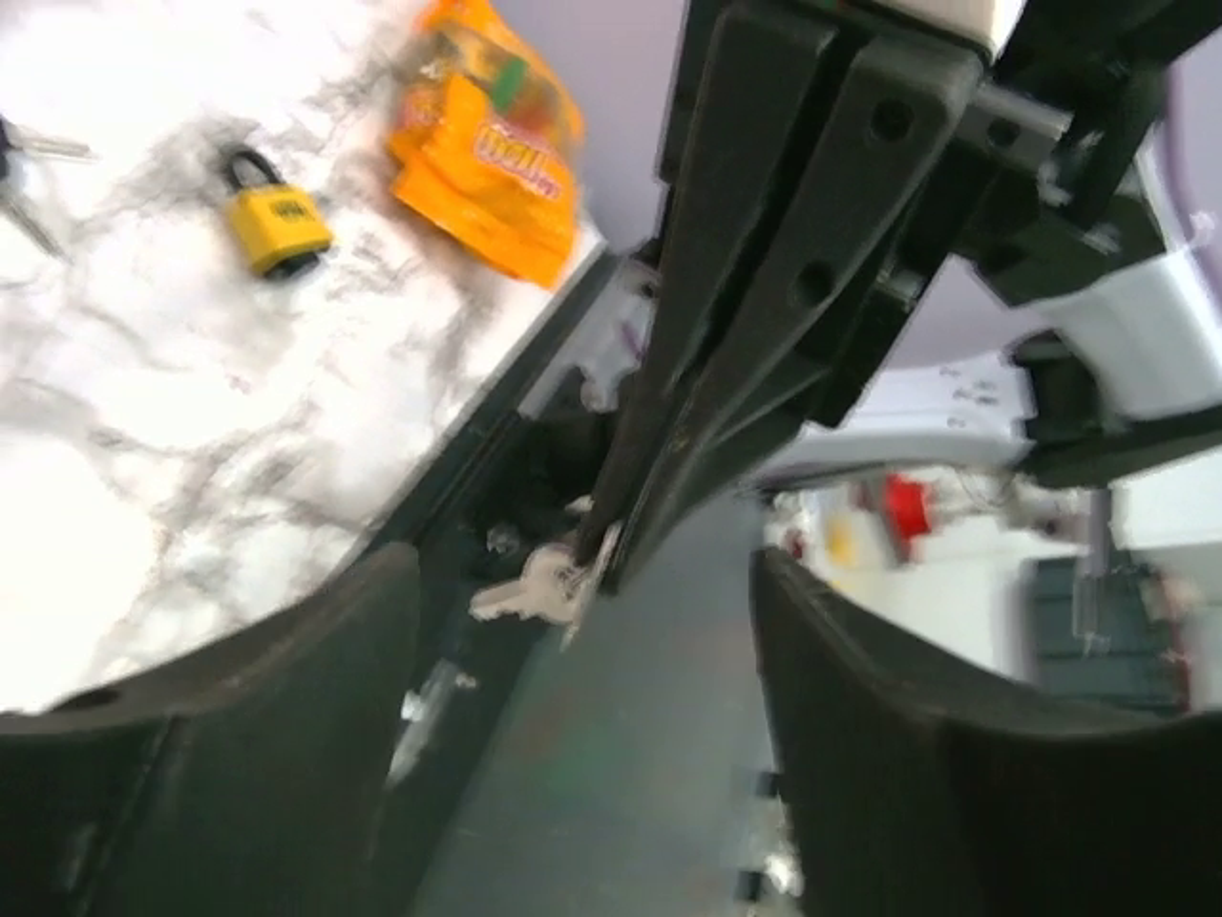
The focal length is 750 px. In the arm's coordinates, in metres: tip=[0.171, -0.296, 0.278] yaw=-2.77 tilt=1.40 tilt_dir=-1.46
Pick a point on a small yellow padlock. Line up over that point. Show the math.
Small yellow padlock: pixel (281, 234)
Where the gripper would land: (40, 660)
Error right in the picture ≈ 0.040 m
Error up in the picture ≈ 0.214 m
Picture right, in the arm's axes = (cos(yaw), sin(yaw)) = (cos(-2.77), sin(-2.77)) = (-0.932, -0.363)
Picture up, in the arm's axes = (-sin(yaw), cos(yaw)) = (0.363, -0.932)
Move = error right · picture right + error up · picture up = 0.040 · (-0.932, -0.363) + 0.214 · (0.363, -0.932) = (0.040, -0.214) m
Target = tip + move = (0.171, -0.296) + (0.040, -0.214) = (0.211, -0.510) m
Distance to move = √(0.040² + (-0.214)²) = 0.218 m
Lined up to begin with (within 0.02 m)? 0.218 ≥ 0.02, so no
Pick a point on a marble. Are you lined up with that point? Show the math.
Marble: pixel (214, 430)
Where the gripper would land: (40, 660)
Error right in the picture ≈ 0.045 m
Error up in the picture ≈ 0.115 m
Picture right, in the arm's axes = (cos(yaw), sin(yaw)) = (cos(-2.77), sin(-2.77)) = (-0.932, -0.363)
Picture up, in the arm's axes = (-sin(yaw), cos(yaw)) = (0.363, -0.932)
Move = error right · picture right + error up · picture up = 0.045 · (-0.932, -0.363) + 0.115 · (0.363, -0.932) = (0.000, -0.124) m
Target = tip + move = (0.171, -0.296) + (0.000, -0.124) = (0.171, -0.420) m
Distance to move = √(0.000² + (-0.124)²) = 0.124 m
Lined up (within 0.02 m)? 0.124 ≥ 0.02, so no
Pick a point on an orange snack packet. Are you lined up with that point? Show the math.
Orange snack packet: pixel (489, 132)
Where the gripper would land: (40, 660)
Error right in the picture ≈ 0.146 m
Error up in the picture ≈ 0.352 m
Picture right, in the arm's axes = (cos(yaw), sin(yaw)) = (cos(-2.77), sin(-2.77)) = (-0.932, -0.363)
Picture up, in the arm's axes = (-sin(yaw), cos(yaw)) = (0.363, -0.932)
Move = error right · picture right + error up · picture up = 0.146 · (-0.932, -0.363) + 0.352 · (0.363, -0.932) = (-0.008, -0.381) m
Target = tip + move = (0.171, -0.296) + (-0.008, -0.381) = (0.163, -0.677) m
Distance to move = √((-0.008)² + (-0.381)²) = 0.381 m
Lined up (within 0.02 m)? 0.381 ≥ 0.02, so no
